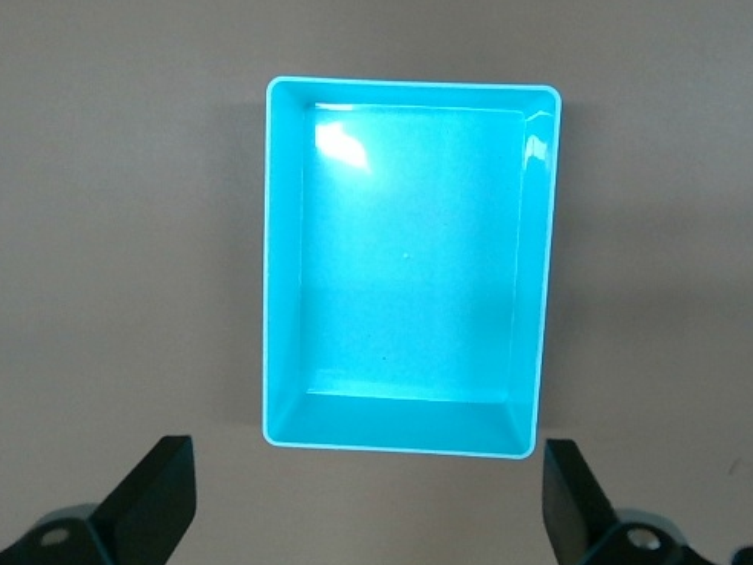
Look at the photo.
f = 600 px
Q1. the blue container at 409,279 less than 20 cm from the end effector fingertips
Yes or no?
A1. No

